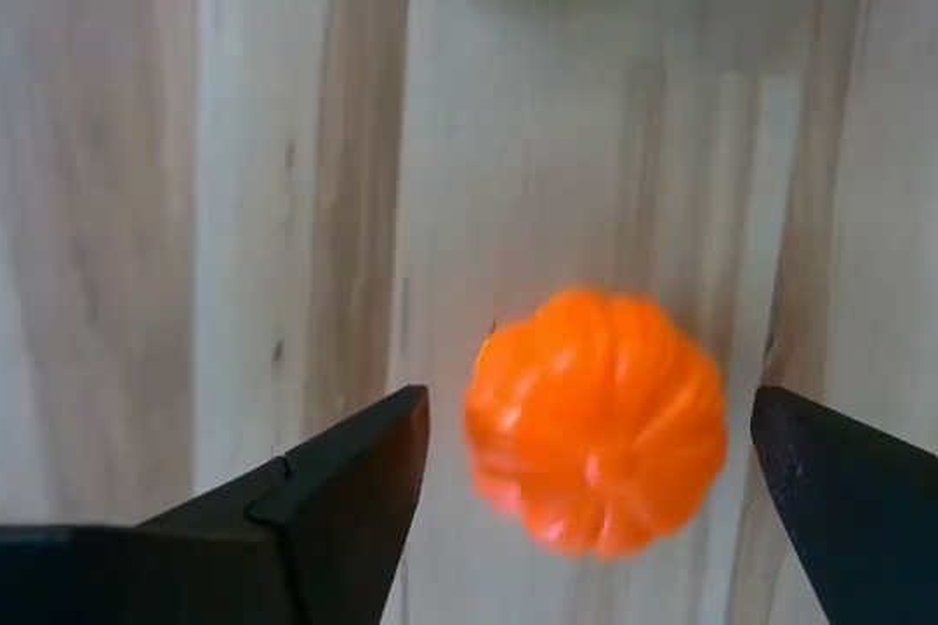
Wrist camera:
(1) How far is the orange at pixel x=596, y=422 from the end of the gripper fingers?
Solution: The gap between the jaw tips and the orange at pixel x=596, y=422 is about 10 mm.
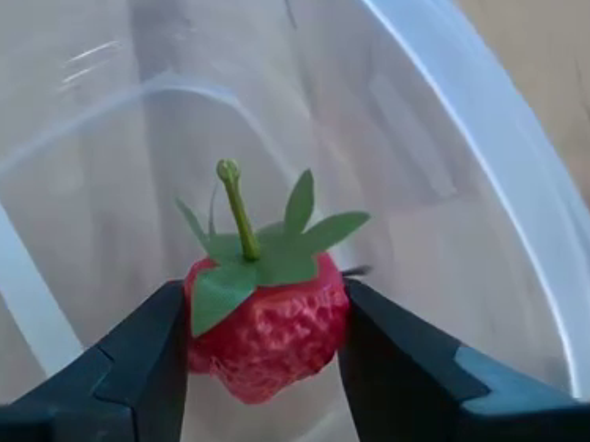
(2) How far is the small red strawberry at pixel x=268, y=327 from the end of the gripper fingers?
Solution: The gap between the jaw tips and the small red strawberry at pixel x=268, y=327 is about 20 mm.
